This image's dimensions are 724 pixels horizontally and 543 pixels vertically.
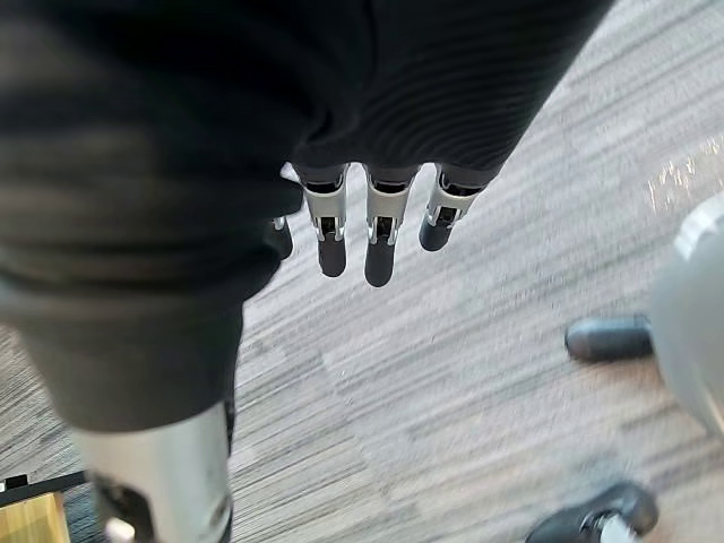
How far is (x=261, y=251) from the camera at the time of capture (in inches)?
2.39

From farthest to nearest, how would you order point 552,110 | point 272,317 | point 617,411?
point 272,317 → point 552,110 → point 617,411

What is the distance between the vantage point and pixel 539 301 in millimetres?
518

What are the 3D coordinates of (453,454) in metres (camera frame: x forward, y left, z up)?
(0.526, -0.155, -0.262)

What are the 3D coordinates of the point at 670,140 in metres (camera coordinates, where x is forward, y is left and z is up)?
(0.488, -0.459, 0.206)

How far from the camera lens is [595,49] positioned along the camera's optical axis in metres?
0.543

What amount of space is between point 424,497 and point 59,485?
2.279ft

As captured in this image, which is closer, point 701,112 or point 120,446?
point 120,446

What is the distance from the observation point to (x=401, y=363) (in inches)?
22.65

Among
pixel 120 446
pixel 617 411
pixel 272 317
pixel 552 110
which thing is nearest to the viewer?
pixel 120 446

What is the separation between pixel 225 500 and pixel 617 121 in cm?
68.3

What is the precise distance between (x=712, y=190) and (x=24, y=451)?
1528 mm

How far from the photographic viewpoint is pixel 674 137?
487mm

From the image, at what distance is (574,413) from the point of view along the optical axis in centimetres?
48.2

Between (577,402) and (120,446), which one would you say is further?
(577,402)

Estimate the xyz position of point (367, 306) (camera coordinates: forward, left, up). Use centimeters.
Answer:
(61.3, -2.7, -4.0)

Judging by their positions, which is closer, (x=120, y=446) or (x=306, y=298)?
(x=120, y=446)

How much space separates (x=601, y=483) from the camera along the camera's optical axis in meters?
0.458

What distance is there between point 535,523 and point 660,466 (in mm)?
178

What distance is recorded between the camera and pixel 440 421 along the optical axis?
539 mm

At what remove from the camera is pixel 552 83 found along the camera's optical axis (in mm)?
64

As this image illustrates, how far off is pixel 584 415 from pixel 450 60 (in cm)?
56.8

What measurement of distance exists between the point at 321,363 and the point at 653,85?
2.248ft
